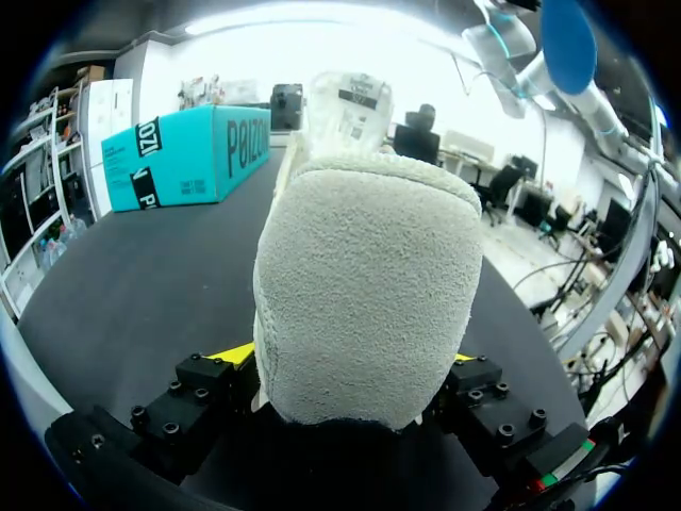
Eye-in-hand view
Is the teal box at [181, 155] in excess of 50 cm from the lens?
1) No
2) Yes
1) No

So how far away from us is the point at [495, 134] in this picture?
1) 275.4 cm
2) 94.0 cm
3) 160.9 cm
1) 275.4 cm

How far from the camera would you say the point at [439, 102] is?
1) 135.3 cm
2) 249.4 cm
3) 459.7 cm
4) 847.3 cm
2) 249.4 cm

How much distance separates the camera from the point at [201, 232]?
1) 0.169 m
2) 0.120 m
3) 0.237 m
3) 0.237 m

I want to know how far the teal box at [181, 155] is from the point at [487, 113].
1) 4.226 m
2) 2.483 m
1) 4.226 m

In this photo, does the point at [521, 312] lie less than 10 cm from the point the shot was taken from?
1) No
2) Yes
1) No

